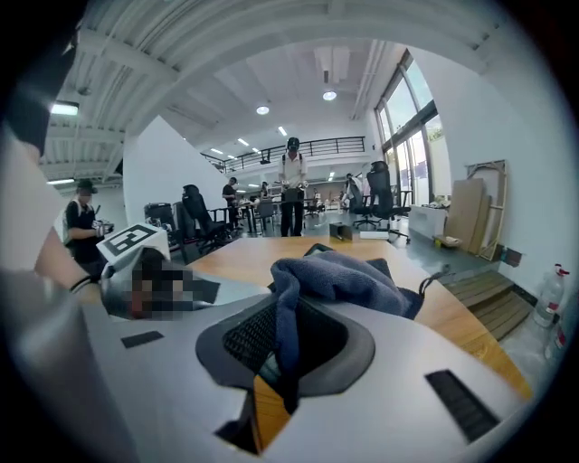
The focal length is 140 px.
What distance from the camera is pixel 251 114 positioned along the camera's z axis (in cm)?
482.2

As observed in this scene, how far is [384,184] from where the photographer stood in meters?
1.631

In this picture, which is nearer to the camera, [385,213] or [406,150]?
[385,213]

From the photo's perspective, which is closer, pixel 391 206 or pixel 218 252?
pixel 218 252

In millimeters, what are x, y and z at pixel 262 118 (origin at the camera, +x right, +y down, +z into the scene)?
(-1220, -4862, 5061)

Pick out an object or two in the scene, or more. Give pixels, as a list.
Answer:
- cloth (340, 278)

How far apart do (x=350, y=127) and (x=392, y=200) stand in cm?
566.6

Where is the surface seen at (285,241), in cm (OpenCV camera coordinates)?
(-3.0, 8.8, 84.4)

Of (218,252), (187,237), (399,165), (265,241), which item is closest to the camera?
(218,252)

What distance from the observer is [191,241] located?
9.115 ft

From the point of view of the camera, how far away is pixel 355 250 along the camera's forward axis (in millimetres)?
599

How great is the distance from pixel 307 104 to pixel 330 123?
1.348 metres

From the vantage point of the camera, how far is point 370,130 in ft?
14.356

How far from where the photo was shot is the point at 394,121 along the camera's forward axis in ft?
9.827

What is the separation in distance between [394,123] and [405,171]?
1653 millimetres

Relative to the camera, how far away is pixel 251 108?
14.961 feet

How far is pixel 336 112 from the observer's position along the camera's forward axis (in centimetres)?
475.4

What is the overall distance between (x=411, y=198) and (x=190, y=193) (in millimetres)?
5019
